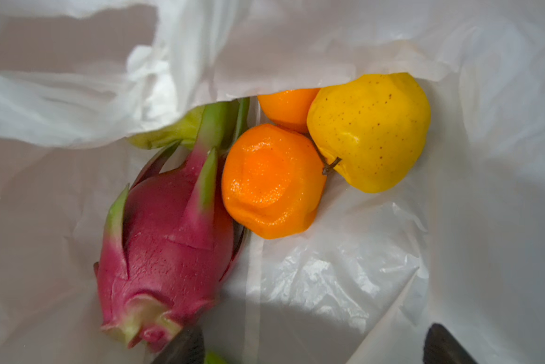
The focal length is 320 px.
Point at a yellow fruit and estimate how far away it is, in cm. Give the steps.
Pixel: (368, 117)
Endpoints: (319, 150), (430, 115)
Size in pixels = √((430 - 319)² + (150 - 115)²) = 116 px
True size ≈ 6.6 cm
Distance from the camera = focal length × true size / size in pixels = 320 × 6.6 / 116 = 18.2 cm
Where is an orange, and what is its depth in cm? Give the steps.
Pixel: (274, 179)
Endpoints: (256, 233), (288, 130)
Size in pixels = √((288 - 256)² + (233 - 130)²) = 108 px
True size ≈ 6.6 cm
Distance from the camera = focal length × true size / size in pixels = 320 × 6.6 / 108 = 19.6 cm
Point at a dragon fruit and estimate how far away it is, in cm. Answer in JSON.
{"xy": [168, 254], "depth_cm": 18.7}
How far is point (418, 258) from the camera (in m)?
0.206
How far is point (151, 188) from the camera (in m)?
0.205
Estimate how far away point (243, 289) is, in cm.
23.8
